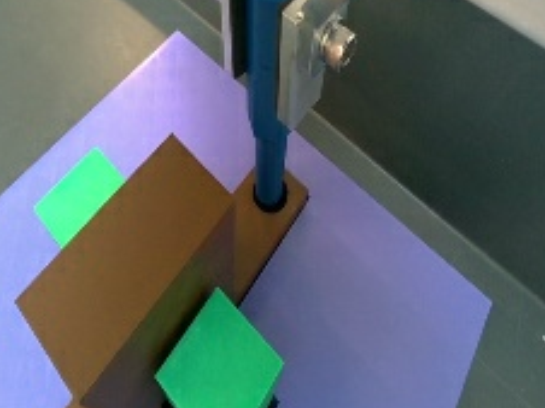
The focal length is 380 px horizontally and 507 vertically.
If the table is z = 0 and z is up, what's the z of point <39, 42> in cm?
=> 0.0 centimetres
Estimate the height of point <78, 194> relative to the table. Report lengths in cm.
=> 10.9 centimetres
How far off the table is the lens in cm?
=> 23.9 centimetres
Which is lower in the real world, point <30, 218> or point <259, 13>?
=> Point <30, 218>
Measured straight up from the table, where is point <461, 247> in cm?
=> 0.0 centimetres
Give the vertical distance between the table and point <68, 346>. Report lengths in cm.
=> 13.3 centimetres
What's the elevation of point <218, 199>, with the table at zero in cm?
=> 13.3 centimetres
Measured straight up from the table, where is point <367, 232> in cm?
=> 5.4 centimetres
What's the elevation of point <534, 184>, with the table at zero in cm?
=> 5.0 centimetres
